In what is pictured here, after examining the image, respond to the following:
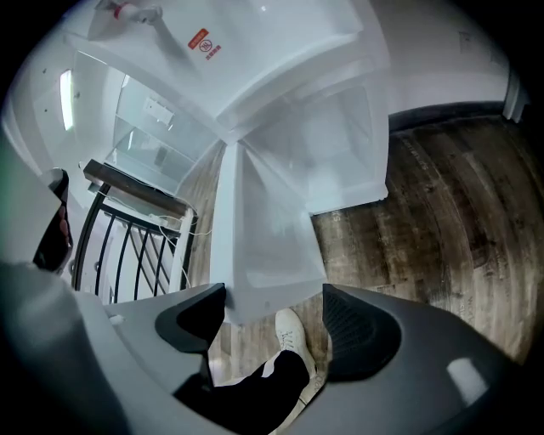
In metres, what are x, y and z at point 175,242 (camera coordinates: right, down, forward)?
(-1.061, 0.241, 1.204)

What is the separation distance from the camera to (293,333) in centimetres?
33.6

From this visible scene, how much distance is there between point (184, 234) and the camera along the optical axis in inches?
45.53

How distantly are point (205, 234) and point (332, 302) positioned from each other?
1152mm

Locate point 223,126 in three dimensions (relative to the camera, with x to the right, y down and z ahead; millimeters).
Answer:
(-82, -161, 182)

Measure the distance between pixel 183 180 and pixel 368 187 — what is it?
13.815 feet

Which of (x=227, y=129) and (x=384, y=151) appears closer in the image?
(x=227, y=129)

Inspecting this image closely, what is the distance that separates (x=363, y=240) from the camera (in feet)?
1.186

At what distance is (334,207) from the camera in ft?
1.359

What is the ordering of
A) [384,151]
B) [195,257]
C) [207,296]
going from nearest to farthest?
[207,296], [384,151], [195,257]

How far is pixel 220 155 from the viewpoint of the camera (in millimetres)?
1654

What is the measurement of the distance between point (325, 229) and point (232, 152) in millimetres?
403

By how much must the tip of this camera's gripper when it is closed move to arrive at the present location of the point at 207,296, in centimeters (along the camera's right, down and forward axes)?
(-3.0, -0.9, -4.3)

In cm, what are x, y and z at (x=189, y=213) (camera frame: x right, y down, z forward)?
(-89.2, -7.5, 125.2)

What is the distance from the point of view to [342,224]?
0.421 m

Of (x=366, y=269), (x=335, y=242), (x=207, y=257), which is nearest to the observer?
(x=366, y=269)

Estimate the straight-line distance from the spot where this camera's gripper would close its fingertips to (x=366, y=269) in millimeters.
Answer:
382

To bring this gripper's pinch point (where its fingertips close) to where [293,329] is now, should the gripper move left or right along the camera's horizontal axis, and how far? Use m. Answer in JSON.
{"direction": "right", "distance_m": 0.078}

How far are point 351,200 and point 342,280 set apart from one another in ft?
0.870

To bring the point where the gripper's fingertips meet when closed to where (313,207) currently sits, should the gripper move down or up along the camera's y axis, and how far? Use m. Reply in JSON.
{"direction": "up", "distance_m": 0.100}

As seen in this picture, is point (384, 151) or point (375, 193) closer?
point (384, 151)

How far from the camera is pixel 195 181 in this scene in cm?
200.6

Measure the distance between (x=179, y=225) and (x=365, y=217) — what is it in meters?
1.555

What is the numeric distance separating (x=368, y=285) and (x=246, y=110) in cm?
51.7

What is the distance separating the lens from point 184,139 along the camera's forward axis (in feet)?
6.947

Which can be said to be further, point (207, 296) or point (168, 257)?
point (168, 257)

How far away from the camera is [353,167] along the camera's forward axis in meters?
0.377
